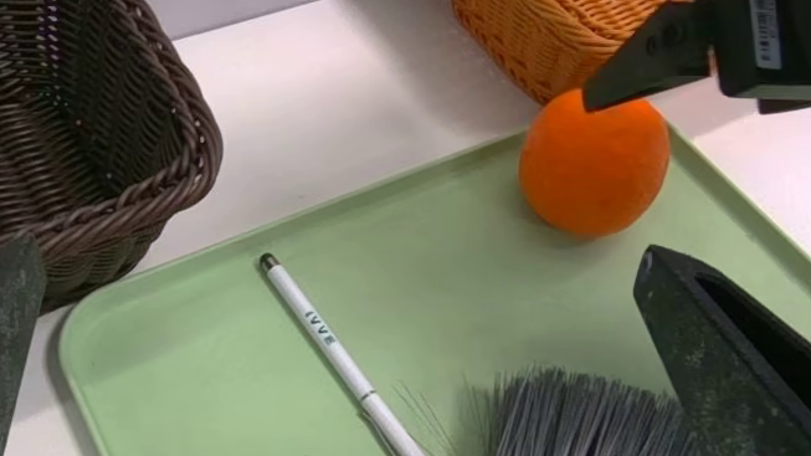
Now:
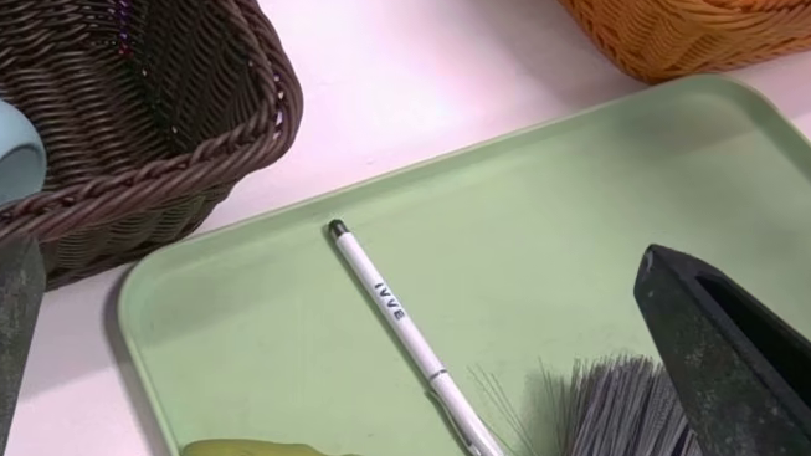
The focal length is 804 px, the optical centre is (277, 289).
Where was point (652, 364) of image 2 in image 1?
[565, 374]
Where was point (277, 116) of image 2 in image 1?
[199, 159]
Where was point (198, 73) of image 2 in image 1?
[126, 121]
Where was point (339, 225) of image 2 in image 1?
[270, 258]
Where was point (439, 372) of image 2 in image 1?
[369, 393]
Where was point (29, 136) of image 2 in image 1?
out of view
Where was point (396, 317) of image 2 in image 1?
[327, 343]
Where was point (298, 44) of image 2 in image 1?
[227, 87]
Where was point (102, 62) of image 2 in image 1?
[37, 113]
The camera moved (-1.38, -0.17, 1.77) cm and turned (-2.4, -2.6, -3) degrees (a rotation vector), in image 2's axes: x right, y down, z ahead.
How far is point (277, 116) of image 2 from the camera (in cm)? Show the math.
Match in image 1: (199, 159)
Lens distortion: small
Corrected for the turn = (199, 159) rotated by (2.4, 2.6, 3) degrees = (243, 122)
Disparity in x = 243 − 277 = -34 px
Pixels from centre = 243 − 277 = -34 px
Depth = (focal length × move right − pixels from centre × move ahead) / disparity = (804 × (-1.38) − (-34) × 1.77) / (-34) = (-1109.52 − (-60.18)) / (-34) = -1049.34 / (-34) = 30.9 cm
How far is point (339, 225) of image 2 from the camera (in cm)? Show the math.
Match in image 1: (270, 258)
Lens distortion: small
Corrected for the turn = (270, 258) rotated by (2.4, 2.6, 3) degrees = (309, 225)
Disparity in x = 309 − 339 = -30 px
Pixels from centre = 309 − 277 = 32 px
Depth = (focal length × move right − pixels from centre × move ahead) / disparity = (804 × (-1.38) − 32 × 1.77) / (-30) = (-1109.52 − 56.64) / (-30) = -1166.16 / (-30) = 38.9 cm
